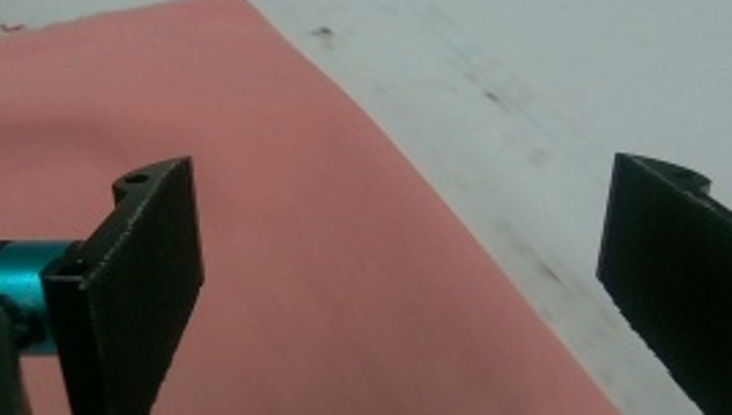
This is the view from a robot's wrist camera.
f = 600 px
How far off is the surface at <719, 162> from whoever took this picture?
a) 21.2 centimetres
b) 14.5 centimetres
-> a) 21.2 centimetres
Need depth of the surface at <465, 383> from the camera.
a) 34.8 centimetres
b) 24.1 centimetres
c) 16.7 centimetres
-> c) 16.7 centimetres
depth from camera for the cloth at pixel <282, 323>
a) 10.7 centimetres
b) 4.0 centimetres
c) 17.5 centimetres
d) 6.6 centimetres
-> c) 17.5 centimetres
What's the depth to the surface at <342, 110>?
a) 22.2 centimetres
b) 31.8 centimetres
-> a) 22.2 centimetres
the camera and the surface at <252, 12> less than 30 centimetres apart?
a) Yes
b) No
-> a) Yes
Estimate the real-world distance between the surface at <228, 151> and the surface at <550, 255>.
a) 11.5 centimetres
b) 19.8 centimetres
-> a) 11.5 centimetres
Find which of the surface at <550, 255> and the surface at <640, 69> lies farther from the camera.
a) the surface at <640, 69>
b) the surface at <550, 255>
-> a) the surface at <640, 69>
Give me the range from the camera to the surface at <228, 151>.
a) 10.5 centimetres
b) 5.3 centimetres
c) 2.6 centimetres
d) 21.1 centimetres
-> d) 21.1 centimetres
